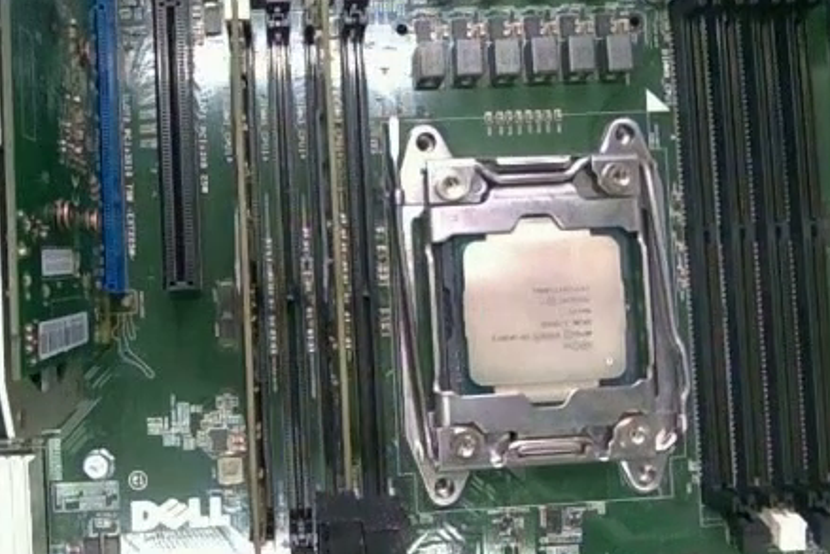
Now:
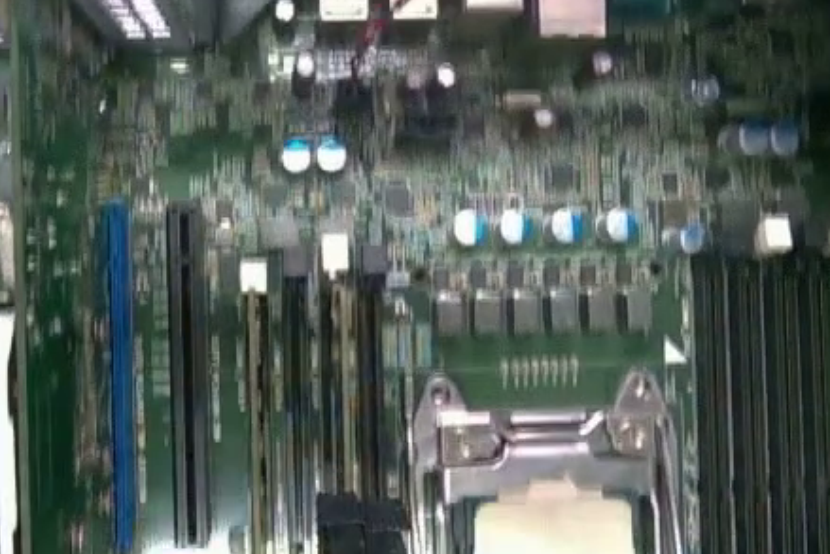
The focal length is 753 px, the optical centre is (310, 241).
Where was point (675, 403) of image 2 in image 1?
[659, 151]
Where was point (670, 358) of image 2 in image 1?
[652, 107]
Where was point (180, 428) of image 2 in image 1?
[168, 176]
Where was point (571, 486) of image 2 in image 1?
[559, 225]
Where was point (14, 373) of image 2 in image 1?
out of view
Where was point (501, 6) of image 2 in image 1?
out of view
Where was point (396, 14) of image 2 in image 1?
out of view
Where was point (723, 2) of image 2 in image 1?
out of view
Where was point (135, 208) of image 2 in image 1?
out of view
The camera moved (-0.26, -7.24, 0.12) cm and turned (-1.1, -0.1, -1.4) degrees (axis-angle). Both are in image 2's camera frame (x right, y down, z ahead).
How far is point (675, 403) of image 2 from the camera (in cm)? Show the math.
Match in image 1: (659, 151)
Lens distortion: small
Without the rotation = (659, 151) rotated by (1.1, 0.1, 1.4) degrees = (664, 145)
Disparity in y = 145 − 403 = -258 px
Pixels from centre = 145 − 241 = -96 px
Depth = (focal length × move down − pixels from centre × move ahead) ÷ disparity = (753 × (-7.24) − (-96) × 0.12) ÷ (-258) = (-5451.72 − (-11.52)) ÷ (-258) = -5440.2 ÷ (-258) = 21.1 cm
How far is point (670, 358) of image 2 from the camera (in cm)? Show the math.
Match in image 1: (652, 107)
Lens distortion: small
Without the rotation = (652, 107) rotated by (1.1, 0.1, 1.4) degrees = (658, 100)
Disparity in y = 100 − 358 = -258 px
Pixels from centre = 100 − 241 = -141 px
Depth = (focal length × move down − pixels from centre × move ahead) ÷ disparity = (753 × (-7.24) − (-141) × 0.12) ÷ (-258) = (-5451.72 − (-16.92)) ÷ (-258) = -5434.8 ÷ (-258) = 21.1 cm
